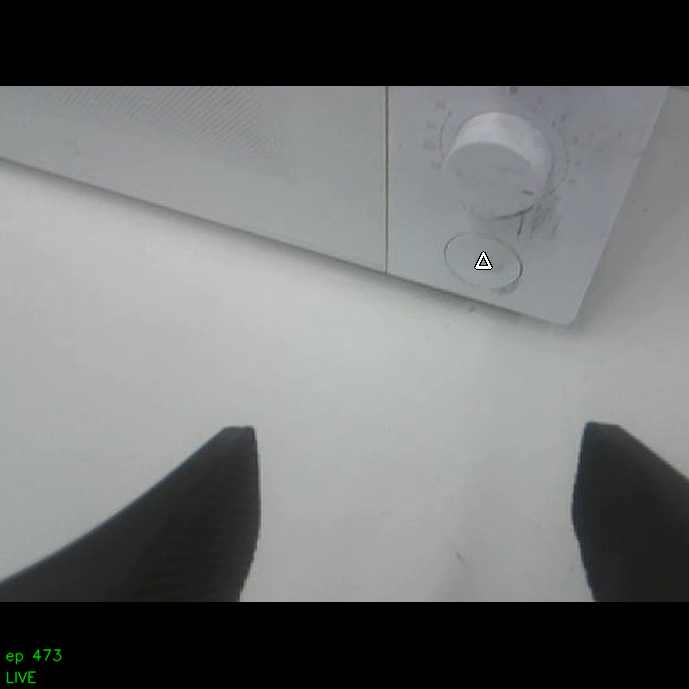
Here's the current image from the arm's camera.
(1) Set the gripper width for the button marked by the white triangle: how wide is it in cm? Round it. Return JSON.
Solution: {"result_cm": 4}
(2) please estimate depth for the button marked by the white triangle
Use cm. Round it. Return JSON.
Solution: {"result_cm": 30}
